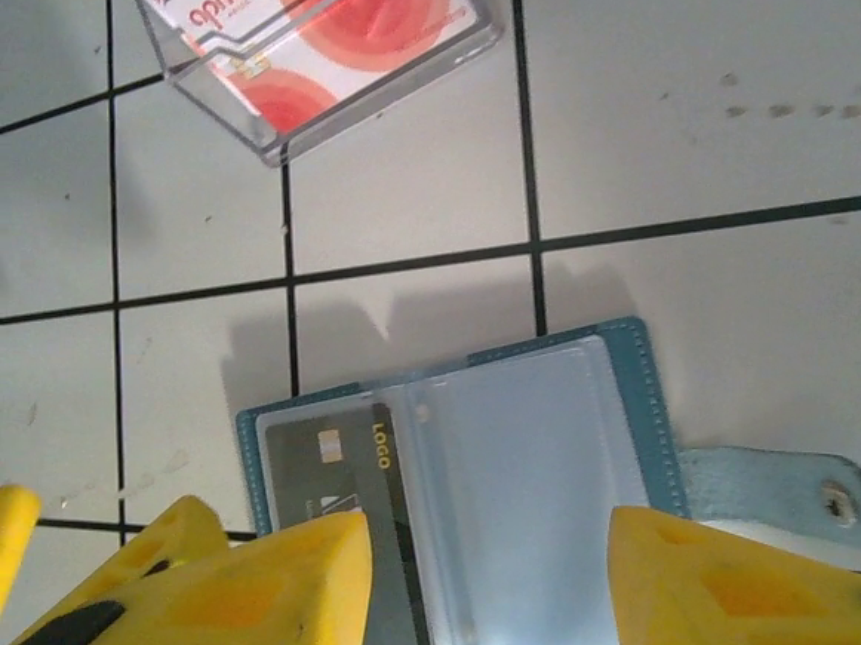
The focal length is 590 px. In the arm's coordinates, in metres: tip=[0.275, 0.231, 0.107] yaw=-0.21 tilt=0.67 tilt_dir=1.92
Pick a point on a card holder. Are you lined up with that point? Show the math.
Card holder: at (520, 469)
Where the gripper would land if lowered straight down: (600, 463)
Offset right in the picture ≈ -0.025 m
Offset up in the picture ≈ -0.003 m
Picture right, in the arm's axes = (cos(yaw), sin(yaw)) = (cos(-0.21), sin(-0.21)) = (0.978, -0.208)
Picture up, in the arm's axes = (-sin(yaw), cos(yaw)) = (0.208, 0.978)
Move = offset right × picture right + offset up × picture up = -0.025 × (0.978, -0.208) + (-0.003) × (0.208, 0.978) = (-0.025, 0.002) m
Goal = tip + move = (0.275, 0.231) + (-0.025, 0.002) = (0.250, 0.233) m
Distance to move = √((-0.025)² + 0.002²) = 0.025 m
Lined up (within 0.02 m)? 0.025 ≥ 0.02, so no
